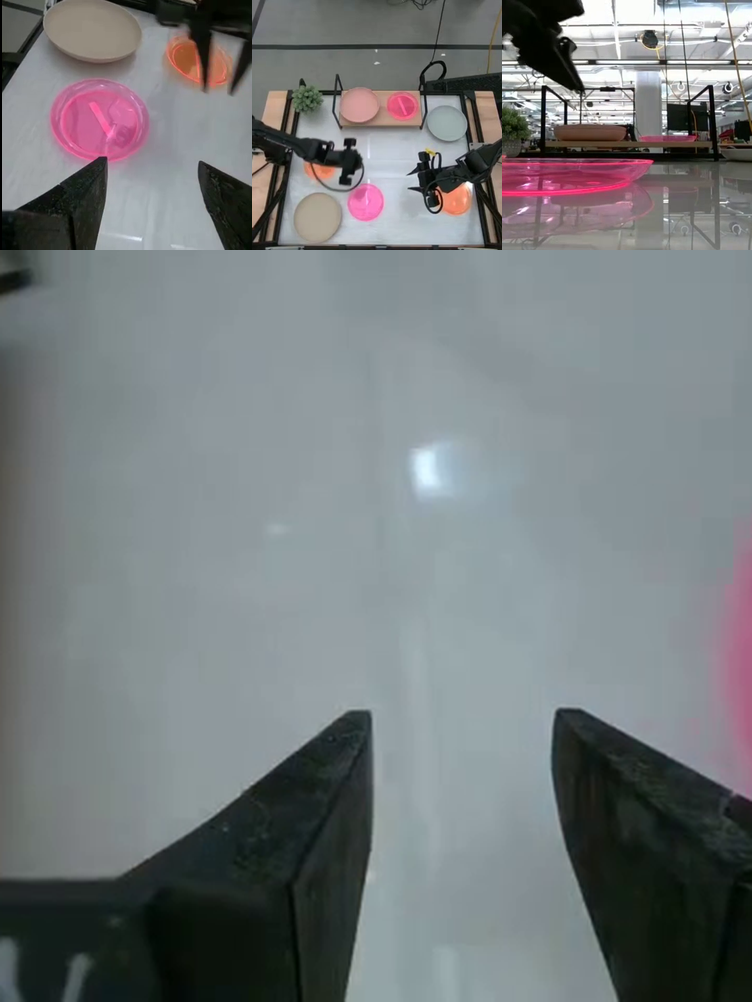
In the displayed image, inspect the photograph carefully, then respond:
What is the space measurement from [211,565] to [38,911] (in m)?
0.231

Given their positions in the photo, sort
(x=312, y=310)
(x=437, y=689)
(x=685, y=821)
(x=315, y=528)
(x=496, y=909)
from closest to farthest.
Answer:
(x=685, y=821), (x=496, y=909), (x=437, y=689), (x=315, y=528), (x=312, y=310)

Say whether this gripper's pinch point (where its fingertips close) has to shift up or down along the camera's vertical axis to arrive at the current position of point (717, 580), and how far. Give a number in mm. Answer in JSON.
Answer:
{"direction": "up", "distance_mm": 34}

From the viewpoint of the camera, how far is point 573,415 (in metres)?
0.235

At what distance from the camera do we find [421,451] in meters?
0.249

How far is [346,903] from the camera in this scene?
3.25 inches

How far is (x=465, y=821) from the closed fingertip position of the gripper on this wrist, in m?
0.107

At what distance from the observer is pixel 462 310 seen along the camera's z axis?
26.1 cm

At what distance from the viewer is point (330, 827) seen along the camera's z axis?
0.073 meters

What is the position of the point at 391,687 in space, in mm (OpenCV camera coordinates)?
(6, 21, 226)

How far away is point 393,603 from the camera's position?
9.23 inches

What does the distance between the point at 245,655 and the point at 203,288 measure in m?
0.173

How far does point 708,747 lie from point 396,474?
140 millimetres

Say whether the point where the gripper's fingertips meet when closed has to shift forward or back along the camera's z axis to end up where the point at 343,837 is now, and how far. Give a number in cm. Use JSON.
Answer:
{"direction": "back", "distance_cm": 2.8}

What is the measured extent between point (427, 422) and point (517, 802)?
14.0 centimetres

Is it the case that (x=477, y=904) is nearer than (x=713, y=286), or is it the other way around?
(x=477, y=904)

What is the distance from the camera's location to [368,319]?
27.2 centimetres

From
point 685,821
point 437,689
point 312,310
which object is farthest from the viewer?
point 312,310

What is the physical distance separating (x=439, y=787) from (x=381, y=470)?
11.6cm

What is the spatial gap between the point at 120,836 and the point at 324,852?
0.636ft

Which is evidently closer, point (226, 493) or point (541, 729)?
point (541, 729)

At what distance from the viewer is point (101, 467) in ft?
0.951

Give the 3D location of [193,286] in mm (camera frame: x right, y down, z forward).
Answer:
(-81, -151, 305)

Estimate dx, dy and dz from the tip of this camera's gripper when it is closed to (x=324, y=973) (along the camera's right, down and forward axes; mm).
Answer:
(-20, 18, -35)

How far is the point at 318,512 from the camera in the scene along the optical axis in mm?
254

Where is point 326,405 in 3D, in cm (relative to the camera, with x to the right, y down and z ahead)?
(-1.9, -8.6, 26.6)

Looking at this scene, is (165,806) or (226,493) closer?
(165,806)
